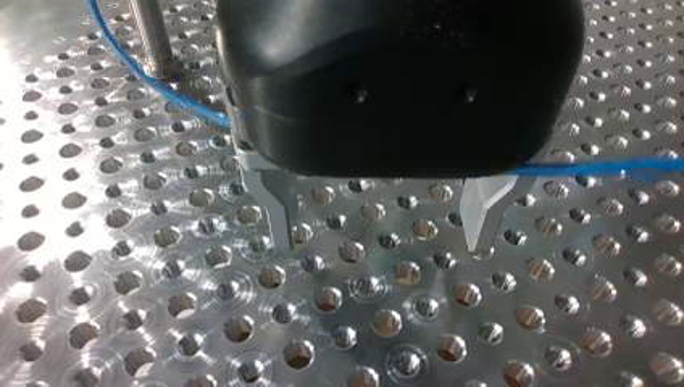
Depth comparison between point (70, 253) and point (144, 153): which is farther?
Point (144, 153) is further.
What's the z-distance of point (134, 116) from the camera? A rough figure will do.
That's 8 in.
does the camera sit more than 11 in from point (149, 205)
Write 1 for yes and 0 for no.
0
What's the camera's distance to point (449, 223)? A rough figure will do.
Close to 7 in.
How far away from the viewer does point (394, 189) sit? A rough figure will do.
I'd say 7 in.
Depth of point (433, 205) from the viewer? A rough figure will do.
7 in from the camera.
